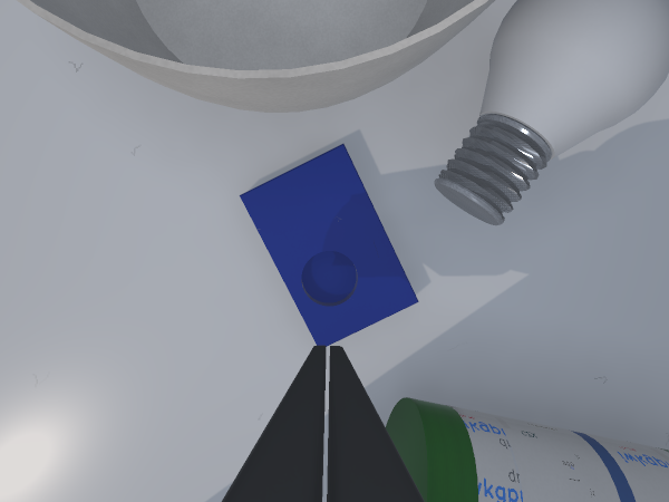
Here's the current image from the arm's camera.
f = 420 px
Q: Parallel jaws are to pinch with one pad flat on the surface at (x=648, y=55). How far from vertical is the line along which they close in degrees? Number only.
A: 21
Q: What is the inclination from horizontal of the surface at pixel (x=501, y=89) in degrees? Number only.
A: 68
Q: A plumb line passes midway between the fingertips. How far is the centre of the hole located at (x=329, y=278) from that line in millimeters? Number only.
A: 15
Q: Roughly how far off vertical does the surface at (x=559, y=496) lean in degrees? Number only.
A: 48
